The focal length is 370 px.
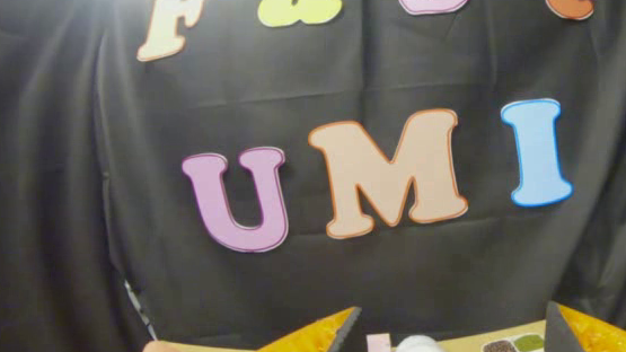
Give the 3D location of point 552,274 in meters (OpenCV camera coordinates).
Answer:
(0.618, 0.321, 0.811)

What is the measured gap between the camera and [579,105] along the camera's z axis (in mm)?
782

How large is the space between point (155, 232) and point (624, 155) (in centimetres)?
141.3

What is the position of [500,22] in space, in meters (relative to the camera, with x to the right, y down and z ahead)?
(0.454, -0.473, 0.801)

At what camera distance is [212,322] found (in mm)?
1045

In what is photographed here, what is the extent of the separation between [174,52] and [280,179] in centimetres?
53.2

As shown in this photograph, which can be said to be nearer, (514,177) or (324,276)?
(514,177)

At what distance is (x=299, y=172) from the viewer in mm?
931

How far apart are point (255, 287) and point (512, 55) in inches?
39.26

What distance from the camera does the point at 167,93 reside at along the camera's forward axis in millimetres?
993

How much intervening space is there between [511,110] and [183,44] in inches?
36.92

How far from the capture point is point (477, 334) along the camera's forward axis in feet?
2.88

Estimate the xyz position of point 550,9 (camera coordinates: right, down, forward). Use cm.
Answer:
(60.7, -54.5, 76.9)

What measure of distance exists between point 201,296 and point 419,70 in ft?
3.11

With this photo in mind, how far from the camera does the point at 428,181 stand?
870mm

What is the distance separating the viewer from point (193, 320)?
1.06 metres

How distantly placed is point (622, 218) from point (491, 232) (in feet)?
1.40

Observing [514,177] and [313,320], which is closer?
[514,177]

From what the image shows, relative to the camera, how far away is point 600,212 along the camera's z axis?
79.2 centimetres

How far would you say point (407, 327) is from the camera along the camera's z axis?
36.09 inches
